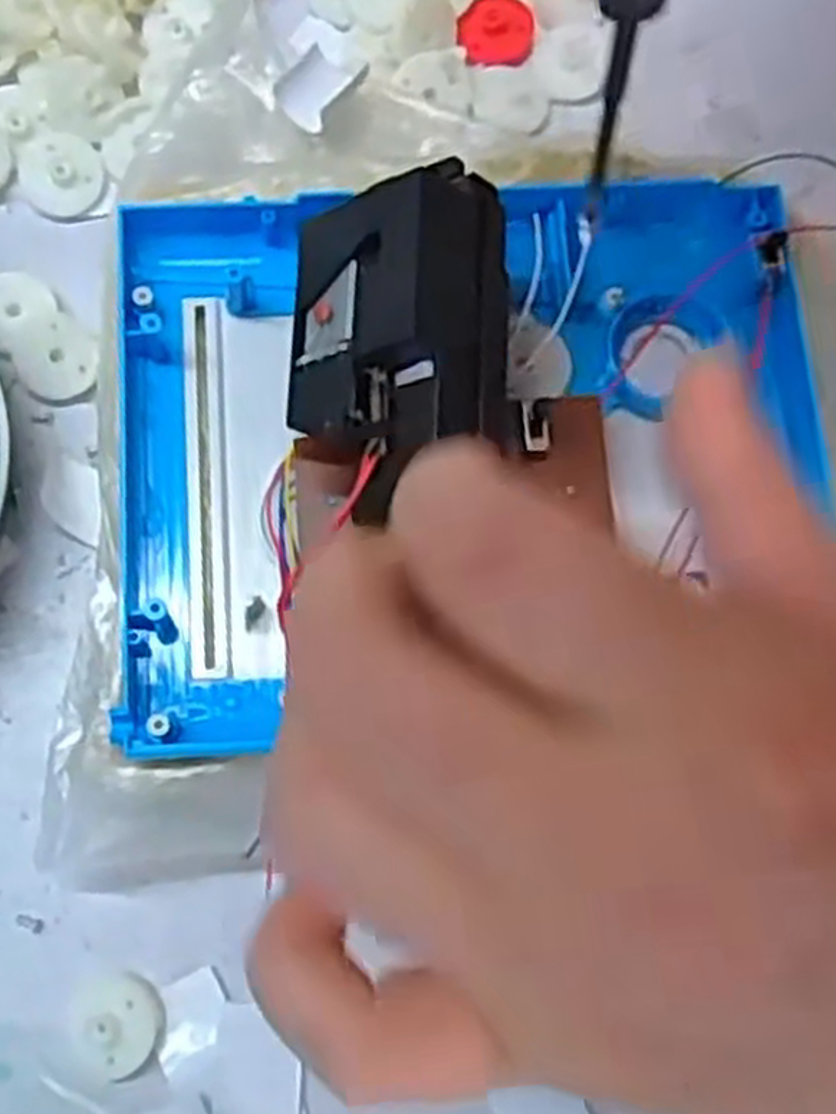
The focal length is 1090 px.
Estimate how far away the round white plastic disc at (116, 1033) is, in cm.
25.8
